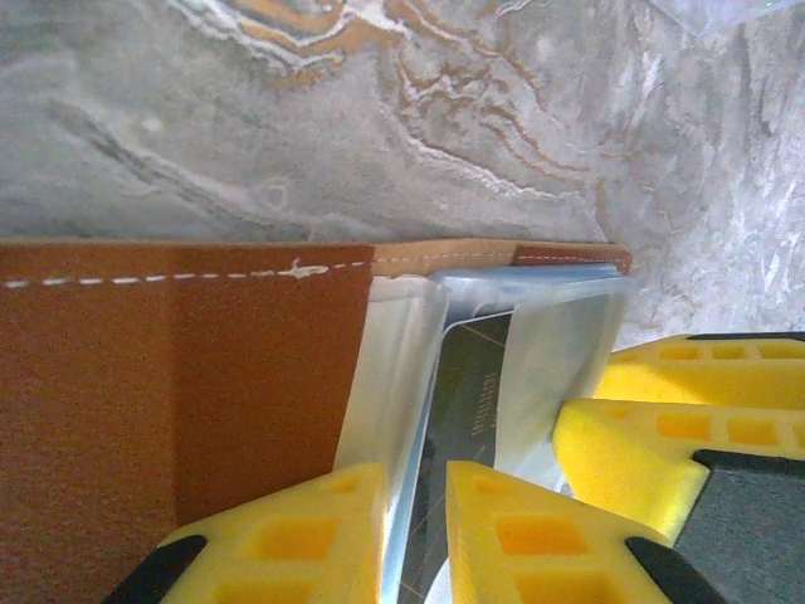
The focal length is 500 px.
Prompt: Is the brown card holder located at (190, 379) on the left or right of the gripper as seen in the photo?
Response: Left

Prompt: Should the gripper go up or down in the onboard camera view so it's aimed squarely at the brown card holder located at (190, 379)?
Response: Up

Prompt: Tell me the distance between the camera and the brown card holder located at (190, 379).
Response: 5.9 cm

